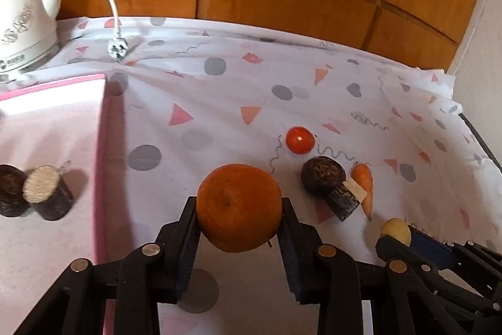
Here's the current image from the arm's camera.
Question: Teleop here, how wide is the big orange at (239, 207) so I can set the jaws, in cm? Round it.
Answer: Around 4 cm

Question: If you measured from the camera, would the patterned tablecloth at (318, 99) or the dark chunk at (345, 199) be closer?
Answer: The dark chunk

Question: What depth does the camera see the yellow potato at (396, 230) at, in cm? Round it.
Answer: Around 15 cm

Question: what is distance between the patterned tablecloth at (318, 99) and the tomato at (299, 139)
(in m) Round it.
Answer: Around 0.13 m

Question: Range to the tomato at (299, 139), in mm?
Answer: Around 239 mm

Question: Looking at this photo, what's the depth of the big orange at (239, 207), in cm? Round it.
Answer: Around 9 cm

